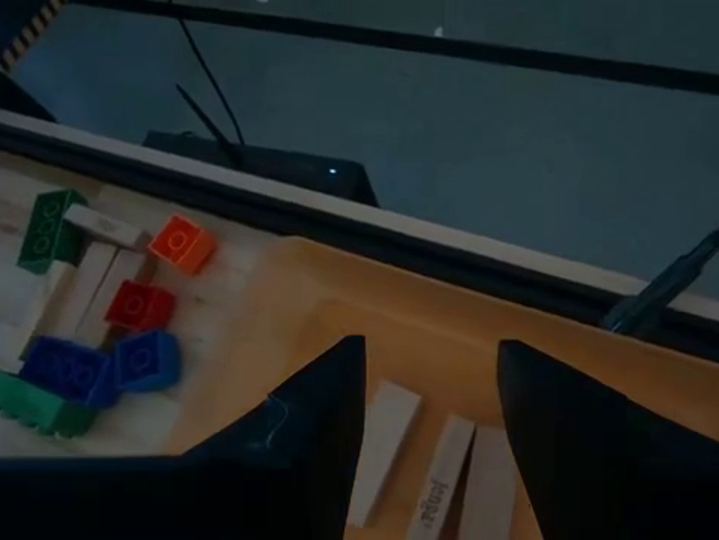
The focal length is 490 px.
**Question:** If the two vertical halves of the frame changed places, would the blue brick seen at column 68, row 368 be found to the right of the centre line?
[1] yes
[2] no
**Answer:** 1

**Question:** After turning the image a quarter turn counterclockwise, would the tan wooden block seen at column 391, row 411 sit above or below the orange block seen at column 184, row 245?
[1] below
[2] above
**Answer:** 2

**Question:** An arrow in the image starts at the tan wooden block seen at column 391, row 411 and ends at the blue brick seen at column 68, row 368. Ignoring vertical movement, which way does it point, right or left?
[1] right
[2] left
**Answer:** 2

